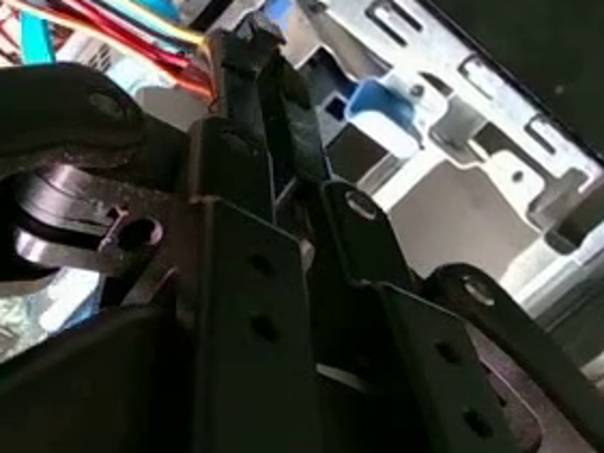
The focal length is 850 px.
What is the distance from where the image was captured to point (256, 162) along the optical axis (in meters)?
0.124

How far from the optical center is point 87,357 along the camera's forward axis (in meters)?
0.079

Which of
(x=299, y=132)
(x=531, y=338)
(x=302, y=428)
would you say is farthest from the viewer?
(x=299, y=132)

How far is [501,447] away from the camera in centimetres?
9.0

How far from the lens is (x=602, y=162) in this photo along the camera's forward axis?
0.622 feet

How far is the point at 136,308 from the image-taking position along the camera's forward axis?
0.088 metres

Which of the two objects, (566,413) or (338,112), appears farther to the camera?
(338,112)

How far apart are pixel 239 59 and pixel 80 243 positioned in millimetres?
57

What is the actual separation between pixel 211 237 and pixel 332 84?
3.88 inches

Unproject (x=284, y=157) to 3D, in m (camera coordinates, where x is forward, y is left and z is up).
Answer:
(0.142, 0.003, 0.011)

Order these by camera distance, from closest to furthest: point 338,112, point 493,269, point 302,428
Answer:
point 302,428
point 338,112
point 493,269

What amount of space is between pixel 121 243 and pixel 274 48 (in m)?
0.064

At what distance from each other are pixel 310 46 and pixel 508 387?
0.096m

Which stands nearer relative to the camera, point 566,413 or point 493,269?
point 566,413

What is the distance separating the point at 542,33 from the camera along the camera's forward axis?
0.164 metres

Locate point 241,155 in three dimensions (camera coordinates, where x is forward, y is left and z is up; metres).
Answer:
(0.123, 0.009, 0.010)

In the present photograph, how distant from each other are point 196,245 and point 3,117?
0.028 m

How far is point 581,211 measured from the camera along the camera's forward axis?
0.199 m

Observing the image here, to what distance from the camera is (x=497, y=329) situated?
12.1cm

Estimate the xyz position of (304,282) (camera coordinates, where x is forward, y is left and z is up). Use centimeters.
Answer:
(9.7, 0.0, -0.6)

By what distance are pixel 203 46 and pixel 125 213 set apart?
0.057m

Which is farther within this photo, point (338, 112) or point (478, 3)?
point (338, 112)

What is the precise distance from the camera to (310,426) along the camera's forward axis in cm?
7.8
